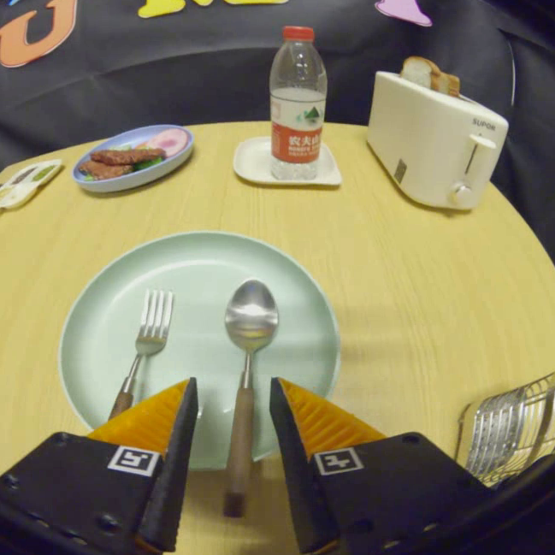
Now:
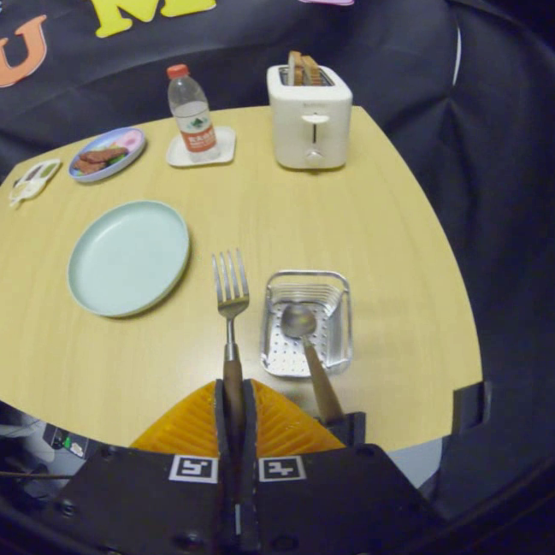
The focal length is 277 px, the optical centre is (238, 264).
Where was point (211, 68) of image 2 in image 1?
hidden
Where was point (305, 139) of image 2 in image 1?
[460, 167]
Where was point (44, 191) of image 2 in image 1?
[33, 200]
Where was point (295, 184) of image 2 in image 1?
[432, 227]
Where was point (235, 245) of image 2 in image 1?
[397, 322]
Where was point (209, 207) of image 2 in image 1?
[332, 252]
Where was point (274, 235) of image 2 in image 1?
[442, 305]
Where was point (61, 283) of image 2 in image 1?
[50, 369]
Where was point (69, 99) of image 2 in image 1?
[87, 88]
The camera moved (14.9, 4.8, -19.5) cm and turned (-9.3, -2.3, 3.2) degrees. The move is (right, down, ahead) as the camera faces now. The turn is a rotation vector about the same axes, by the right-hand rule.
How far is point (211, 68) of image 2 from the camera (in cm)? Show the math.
In image 1: hidden, so can't triangulate
Depth ≈ 57.4 cm
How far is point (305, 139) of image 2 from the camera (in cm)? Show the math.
In image 1: (460, 167)
Lens distortion: too large to triangulate
Depth ≈ 37.7 cm
